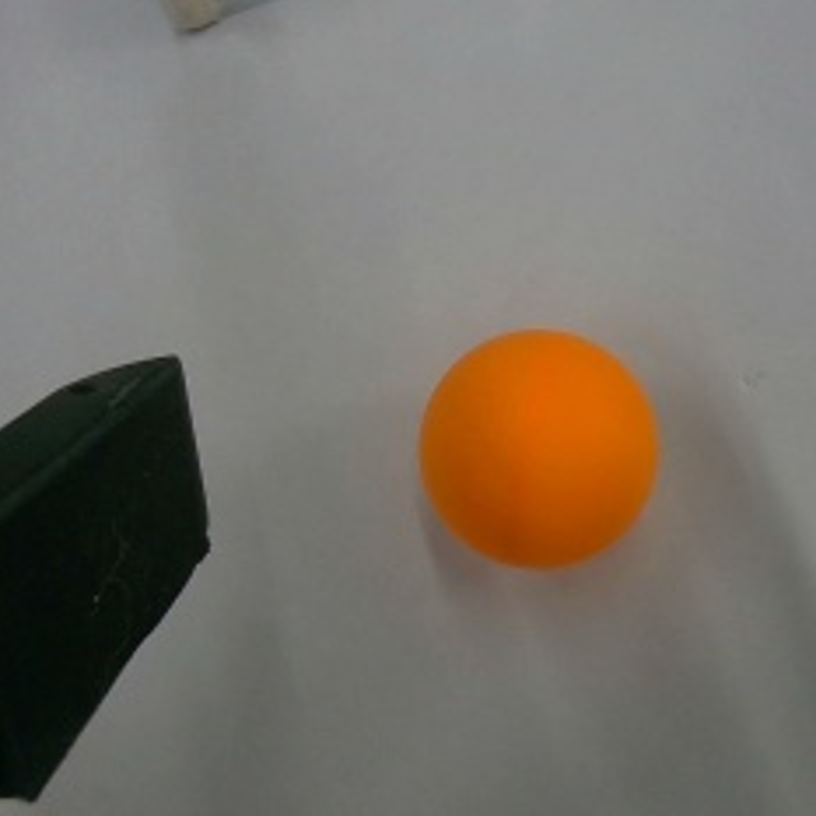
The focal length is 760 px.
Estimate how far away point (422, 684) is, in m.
0.139
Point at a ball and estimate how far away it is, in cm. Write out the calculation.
Position in the image: (537, 450)
Endpoints: (539, 330), (539, 569)
Size in pixels = 569 - 330 = 239 px
Physical size ≈ 3.9 cm
Distance from the camera = focal length * physical size / size in pixels = 760 * 3.9 / 239 = 12.4 cm
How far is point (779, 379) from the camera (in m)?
0.151
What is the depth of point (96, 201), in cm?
17.4
